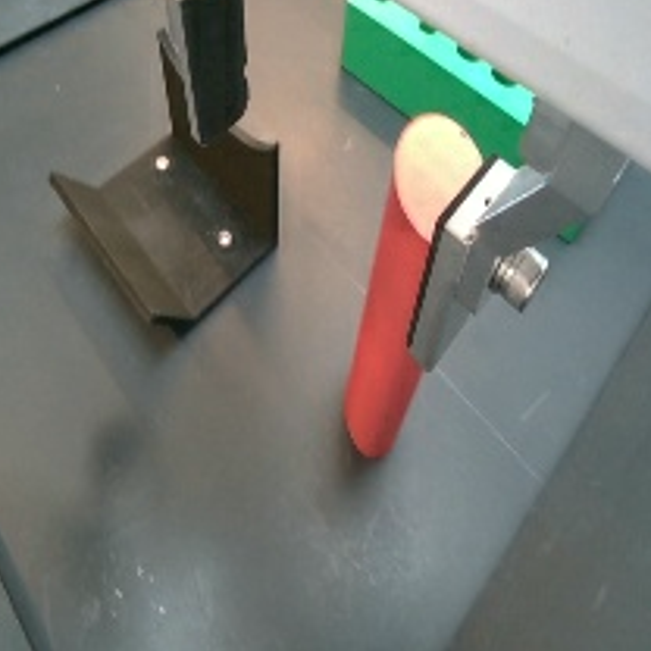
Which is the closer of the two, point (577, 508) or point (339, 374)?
Point (577, 508).
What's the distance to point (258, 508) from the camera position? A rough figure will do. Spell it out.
Twenty-eight centimetres.
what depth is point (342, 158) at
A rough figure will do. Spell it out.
Forty centimetres.
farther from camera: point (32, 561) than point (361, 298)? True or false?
False.
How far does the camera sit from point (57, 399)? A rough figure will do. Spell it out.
Twenty-nine centimetres.
